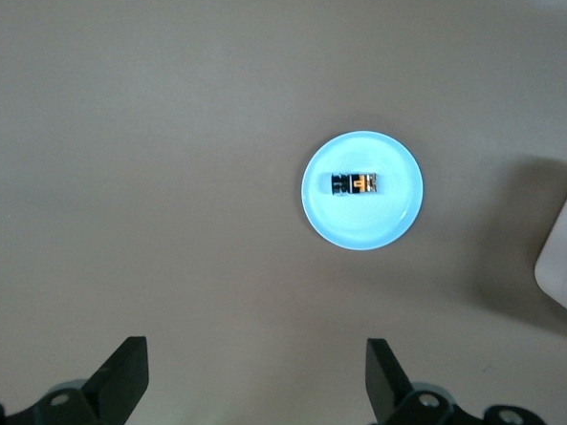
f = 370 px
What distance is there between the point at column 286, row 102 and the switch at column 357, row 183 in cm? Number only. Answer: 16.8
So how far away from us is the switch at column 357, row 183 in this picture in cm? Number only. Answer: 55.9
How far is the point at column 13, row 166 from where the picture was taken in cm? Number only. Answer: 64.3
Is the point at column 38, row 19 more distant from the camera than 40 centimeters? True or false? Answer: true
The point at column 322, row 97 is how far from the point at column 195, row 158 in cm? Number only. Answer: 22.6
